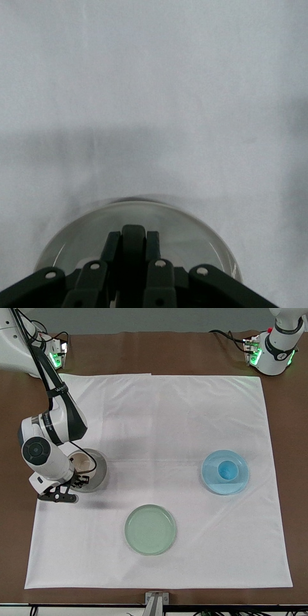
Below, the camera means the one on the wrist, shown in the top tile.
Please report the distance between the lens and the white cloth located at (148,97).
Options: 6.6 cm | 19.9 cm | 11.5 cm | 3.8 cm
19.9 cm
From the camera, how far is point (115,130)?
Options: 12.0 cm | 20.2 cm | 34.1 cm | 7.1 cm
20.2 cm
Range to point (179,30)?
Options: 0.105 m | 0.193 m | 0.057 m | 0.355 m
0.193 m
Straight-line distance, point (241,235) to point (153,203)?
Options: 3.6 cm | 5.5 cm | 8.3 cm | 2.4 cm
8.3 cm
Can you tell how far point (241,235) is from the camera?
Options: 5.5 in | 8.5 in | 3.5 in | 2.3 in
8.5 in
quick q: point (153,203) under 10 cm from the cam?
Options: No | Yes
No
